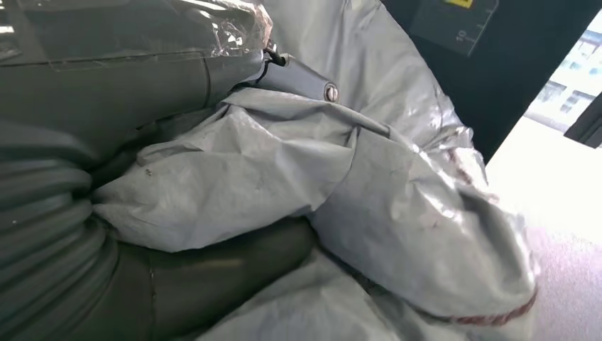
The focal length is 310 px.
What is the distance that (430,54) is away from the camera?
24.1 centimetres

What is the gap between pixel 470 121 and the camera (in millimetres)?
249
